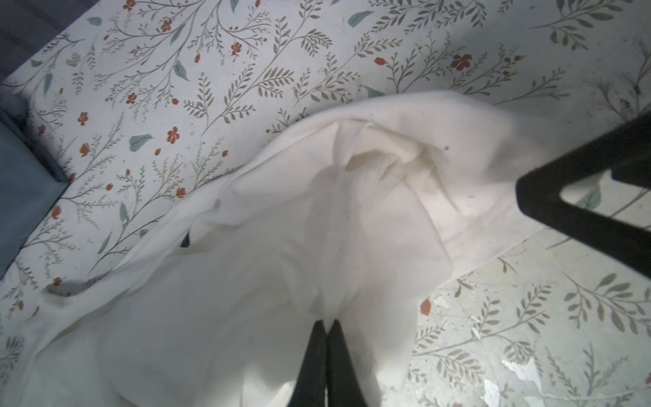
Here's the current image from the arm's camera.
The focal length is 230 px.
(1) What's the camera depth reading for the point at x=554, y=308?
Solution: 14.6 centimetres
(2) Where along the depth axis is the point at x=534, y=190, counting from the camera?
Solution: 9.4 centimetres
(3) I'd like to know the distance between the point at x=534, y=190 and the point at x=353, y=14.
Solution: 20.7 centimetres
(4) Figure out whether the point at x=147, y=248 or the point at x=101, y=66 is nearer the camera.
Solution: The point at x=147, y=248
(5) From this vantage point, how far off is the point at x=353, y=14?
Solution: 21.1 centimetres
(6) Measure how far the point at x=59, y=344 and the point at x=504, y=292 are from each other.
Solution: 34.6 centimetres
(7) Estimate depth: the point at x=504, y=292.
Solution: 15.4 centimetres
(8) How far into the scene is the point at x=59, y=344, counting from the camera?
Solution: 18.8 centimetres
